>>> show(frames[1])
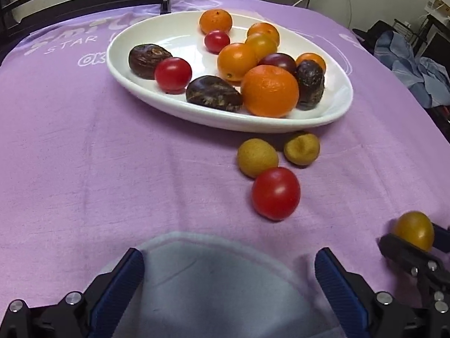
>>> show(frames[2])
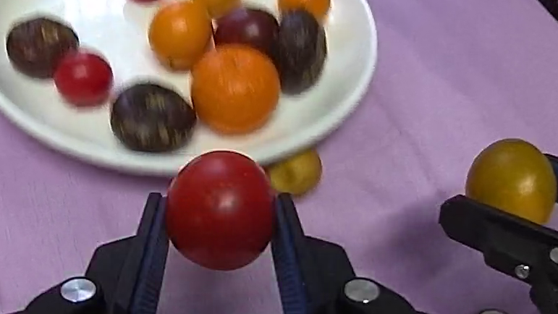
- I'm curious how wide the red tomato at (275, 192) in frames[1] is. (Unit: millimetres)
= 29
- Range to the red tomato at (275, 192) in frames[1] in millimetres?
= 124
